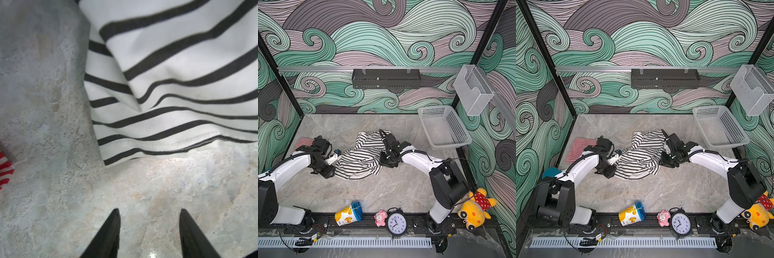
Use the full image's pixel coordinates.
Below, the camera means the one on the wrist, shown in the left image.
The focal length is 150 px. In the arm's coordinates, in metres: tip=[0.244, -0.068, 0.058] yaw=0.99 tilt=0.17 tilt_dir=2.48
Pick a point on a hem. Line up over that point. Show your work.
Hem: at (169, 145)
Where the gripper would land: (147, 167)
Gap right in the picture ≈ 0.020 m
Gap up in the picture ≈ 0.026 m
Picture right, in the arm's axes = (cos(yaw), sin(yaw)) = (cos(0.99), sin(0.99)) = (0.549, 0.836)
Picture up, in the arm's axes = (-sin(yaw), cos(yaw)) = (-0.836, 0.549)
Move = gap right · picture right + gap up · picture up = 0.020 · (0.549, 0.836) + 0.026 · (-0.836, 0.549) = (-0.011, 0.031) m
New position = tip + move = (0.244, -0.068) + (-0.011, 0.031) = (0.233, -0.037) m
Length of the move = √((-0.011)² + 0.031²) = 0.033 m
Lined up before moving (within 0.02 m)? 0.033 ≥ 0.02, so no
